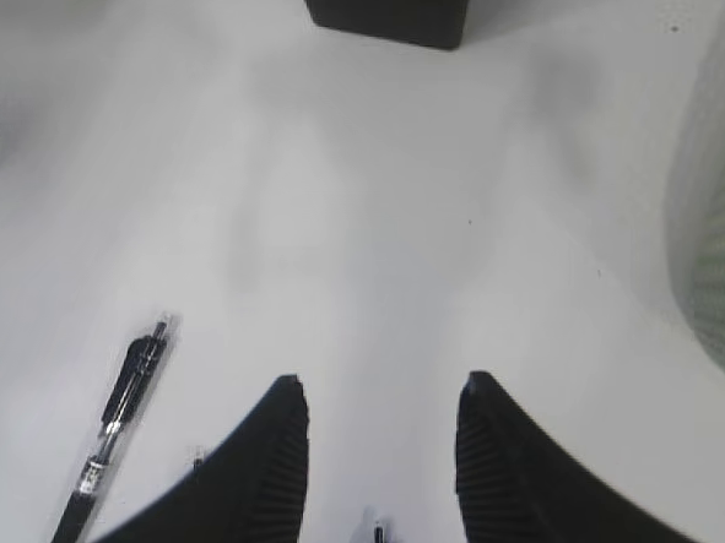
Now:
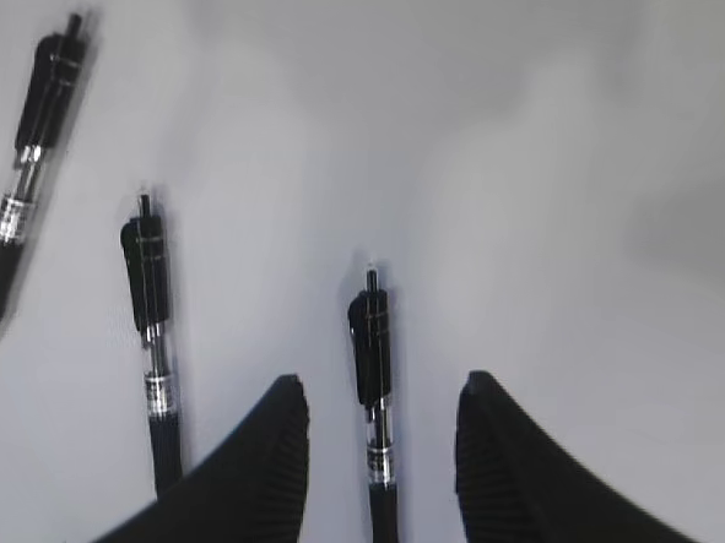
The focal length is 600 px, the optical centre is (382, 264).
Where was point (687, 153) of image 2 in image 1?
[630, 437]
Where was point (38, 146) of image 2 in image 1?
[117, 421]
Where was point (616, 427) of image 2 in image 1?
out of view
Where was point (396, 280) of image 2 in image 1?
[399, 535]
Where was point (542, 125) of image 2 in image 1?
hidden
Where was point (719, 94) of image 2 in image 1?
[649, 392]
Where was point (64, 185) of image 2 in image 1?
[134, 449]
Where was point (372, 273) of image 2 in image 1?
[378, 530]
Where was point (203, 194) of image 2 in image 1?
hidden
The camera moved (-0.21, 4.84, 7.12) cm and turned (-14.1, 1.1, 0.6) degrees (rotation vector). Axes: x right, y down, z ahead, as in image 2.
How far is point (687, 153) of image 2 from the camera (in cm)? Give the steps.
In image 1: (630, 437)
Lens distortion: small
Corrected for the turn = (630, 437) rotated by (14.1, -1.1, -0.6) degrees = (608, 282)
Disparity in y = 282 - 153 = 129 px
Pixels from centre = 282 - 264 = 18 px
Depth = (focal length · move down - pixels from centre · move ahead) / disparity = (600 · 4.84 - 18 · 7.12) / 129 = (2904 - 128.16) / 129 = 2775.84 / 129 = 21.5 cm
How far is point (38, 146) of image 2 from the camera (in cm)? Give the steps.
In image 1: (117, 421)
Lens distortion: small
Corrected for the turn = (117, 421) rotated by (14.1, -1.1, -0.6) degrees = (113, 273)
Disparity in y = 273 - 146 = 127 px
Pixels from centre = 273 - 264 = 9 px
Depth = (focal length · move down - pixels from centre · move ahead) / disparity = (600 · 4.84 - 9 · 7.12) / 127 = (2904 - 64.08) / 127 = 2839.92 / 127 = 22.4 cm
